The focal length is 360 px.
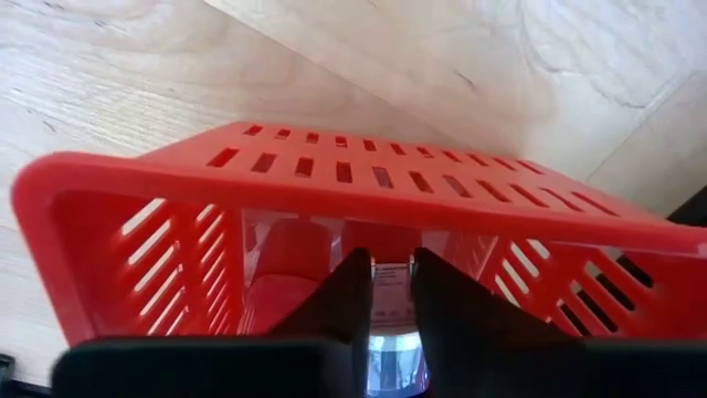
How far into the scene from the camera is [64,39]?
87 millimetres

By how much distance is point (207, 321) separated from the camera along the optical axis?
0.107 metres

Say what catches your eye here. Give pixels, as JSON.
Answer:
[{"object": "printed label", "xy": [393, 271]}]

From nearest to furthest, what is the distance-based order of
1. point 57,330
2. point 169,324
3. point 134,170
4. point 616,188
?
point 134,170
point 169,324
point 616,188
point 57,330

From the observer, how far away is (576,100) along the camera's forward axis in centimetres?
9.8

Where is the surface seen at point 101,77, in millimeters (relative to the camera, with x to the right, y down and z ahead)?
(-66, -32, 92)

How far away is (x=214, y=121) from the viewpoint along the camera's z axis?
0.325ft

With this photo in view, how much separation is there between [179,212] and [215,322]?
0.047 m

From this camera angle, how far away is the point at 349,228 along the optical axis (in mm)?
116

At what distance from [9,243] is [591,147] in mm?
189

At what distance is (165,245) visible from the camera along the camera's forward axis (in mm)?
79

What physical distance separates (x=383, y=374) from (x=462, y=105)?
0.081m

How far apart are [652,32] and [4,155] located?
0.586 feet

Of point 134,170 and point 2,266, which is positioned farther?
point 2,266

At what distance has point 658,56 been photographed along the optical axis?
9.3cm

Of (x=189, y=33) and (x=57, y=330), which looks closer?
(x=189, y=33)

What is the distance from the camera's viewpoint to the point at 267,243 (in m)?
0.122

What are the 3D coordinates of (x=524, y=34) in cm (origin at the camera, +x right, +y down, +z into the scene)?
(4.2, -4.2, 8.9)
